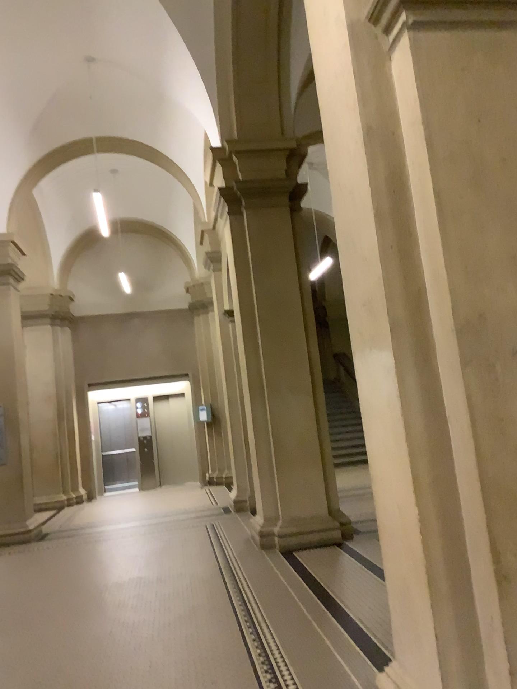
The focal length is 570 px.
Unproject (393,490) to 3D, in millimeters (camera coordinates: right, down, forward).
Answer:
(604, 680, 2549)

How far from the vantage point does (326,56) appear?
273 cm

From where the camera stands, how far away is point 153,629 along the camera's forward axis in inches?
163

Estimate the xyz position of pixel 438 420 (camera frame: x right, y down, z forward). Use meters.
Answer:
(0.73, 0.33, 2.31)

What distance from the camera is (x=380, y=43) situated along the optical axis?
2.52 metres

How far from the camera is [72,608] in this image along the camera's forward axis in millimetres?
4645

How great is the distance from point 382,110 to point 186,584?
4.11 m

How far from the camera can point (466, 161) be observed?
7.69ft

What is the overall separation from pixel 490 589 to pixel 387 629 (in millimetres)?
1448

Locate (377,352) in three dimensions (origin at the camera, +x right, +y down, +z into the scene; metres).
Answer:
(0.52, 0.07, 2.50)

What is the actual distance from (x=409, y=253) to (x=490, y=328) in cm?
48

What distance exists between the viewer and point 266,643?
12.3 feet

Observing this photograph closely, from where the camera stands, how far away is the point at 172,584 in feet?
16.3

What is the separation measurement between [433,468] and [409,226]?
102 centimetres

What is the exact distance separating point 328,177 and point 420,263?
28.6 inches

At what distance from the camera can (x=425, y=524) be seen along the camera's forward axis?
231 cm

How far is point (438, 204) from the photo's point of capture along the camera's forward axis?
7.58 ft

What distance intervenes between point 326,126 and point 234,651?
3.24 meters
